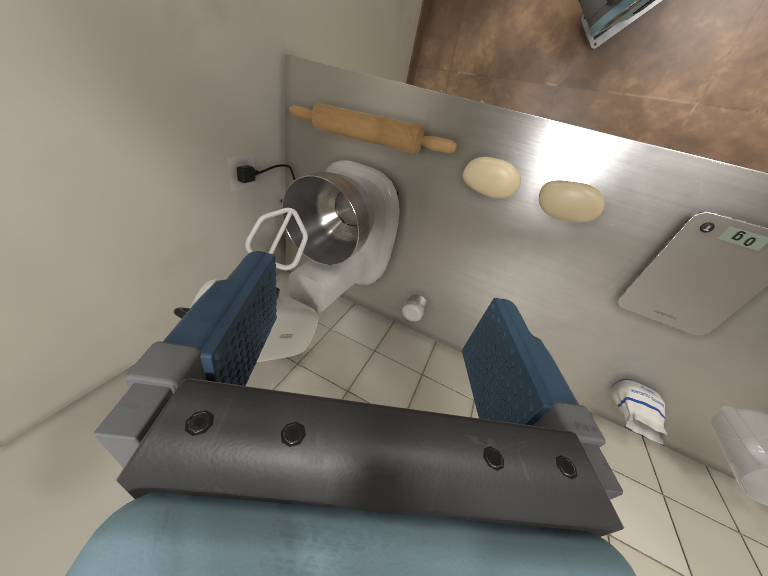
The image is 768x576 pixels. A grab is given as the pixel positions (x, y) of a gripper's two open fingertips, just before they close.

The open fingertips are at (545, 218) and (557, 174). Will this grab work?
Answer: Yes

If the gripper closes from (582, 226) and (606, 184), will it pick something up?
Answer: No

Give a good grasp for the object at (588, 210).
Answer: [[561, 222], [577, 176]]

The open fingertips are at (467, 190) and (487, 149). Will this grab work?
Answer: Yes

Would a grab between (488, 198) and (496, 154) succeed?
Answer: Yes

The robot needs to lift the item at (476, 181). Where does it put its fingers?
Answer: [[483, 197], [501, 154]]

